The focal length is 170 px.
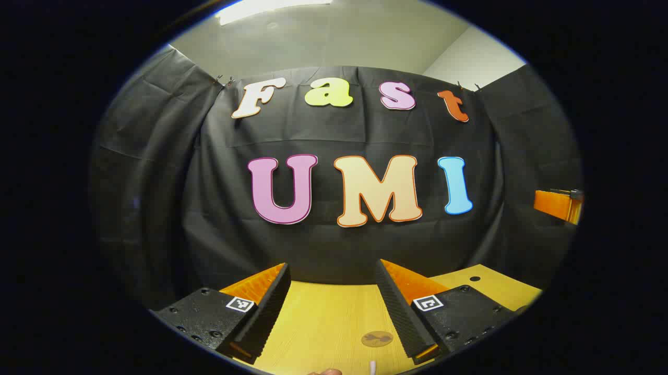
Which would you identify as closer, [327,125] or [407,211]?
[407,211]

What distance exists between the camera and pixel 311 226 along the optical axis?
0.612 metres

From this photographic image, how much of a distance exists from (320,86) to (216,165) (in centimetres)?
70.6

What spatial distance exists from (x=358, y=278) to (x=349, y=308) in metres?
0.193

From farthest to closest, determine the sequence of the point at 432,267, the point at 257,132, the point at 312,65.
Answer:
the point at 312,65 → the point at 257,132 → the point at 432,267

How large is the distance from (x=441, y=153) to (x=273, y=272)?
78.0 cm

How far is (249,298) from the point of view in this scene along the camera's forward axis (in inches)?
2.87

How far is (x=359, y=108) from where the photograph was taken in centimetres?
69.0

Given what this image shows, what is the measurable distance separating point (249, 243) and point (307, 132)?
0.599 meters

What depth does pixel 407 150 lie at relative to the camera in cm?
64.0

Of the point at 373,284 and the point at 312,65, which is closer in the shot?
the point at 373,284

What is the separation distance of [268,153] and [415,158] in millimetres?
619

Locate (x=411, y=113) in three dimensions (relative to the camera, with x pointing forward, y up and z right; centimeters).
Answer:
(67.7, 43.1, 38.5)

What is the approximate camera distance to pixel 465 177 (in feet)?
1.951

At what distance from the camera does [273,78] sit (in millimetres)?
790

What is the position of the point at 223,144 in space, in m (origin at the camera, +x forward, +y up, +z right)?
(0.677, 0.263, -0.551)

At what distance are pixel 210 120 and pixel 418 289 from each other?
3.630ft

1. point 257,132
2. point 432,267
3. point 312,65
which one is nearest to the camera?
point 432,267

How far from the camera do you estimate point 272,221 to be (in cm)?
61.0

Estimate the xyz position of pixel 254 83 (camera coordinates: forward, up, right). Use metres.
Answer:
(0.778, 0.789, -0.508)

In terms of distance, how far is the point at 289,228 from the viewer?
24.12 inches

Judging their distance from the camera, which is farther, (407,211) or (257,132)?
(257,132)

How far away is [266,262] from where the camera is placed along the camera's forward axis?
61.2 cm
